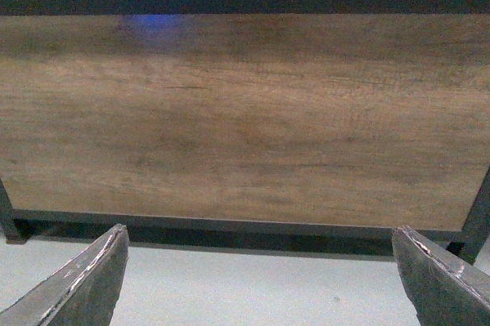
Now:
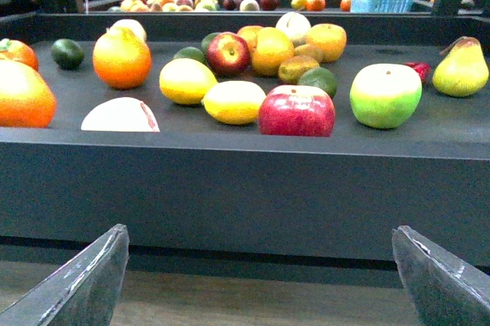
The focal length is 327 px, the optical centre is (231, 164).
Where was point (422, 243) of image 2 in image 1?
on the gripper
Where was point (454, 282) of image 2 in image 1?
on the gripper
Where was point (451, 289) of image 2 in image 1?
on the gripper
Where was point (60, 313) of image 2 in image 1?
on the gripper
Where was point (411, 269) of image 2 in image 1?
on the gripper
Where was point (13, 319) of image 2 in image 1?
on the gripper
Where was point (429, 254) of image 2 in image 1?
on the gripper
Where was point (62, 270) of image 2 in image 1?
on the gripper
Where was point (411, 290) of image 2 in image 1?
on the gripper
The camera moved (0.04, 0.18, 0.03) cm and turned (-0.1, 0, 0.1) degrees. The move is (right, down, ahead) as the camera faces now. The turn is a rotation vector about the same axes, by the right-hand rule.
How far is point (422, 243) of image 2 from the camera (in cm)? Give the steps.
In image 1: it moves with the camera, so can't triangulate
Depth ~ 8.8 cm
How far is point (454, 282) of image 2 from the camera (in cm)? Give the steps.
In image 1: it moves with the camera, so can't triangulate
Depth ~ 7.5 cm
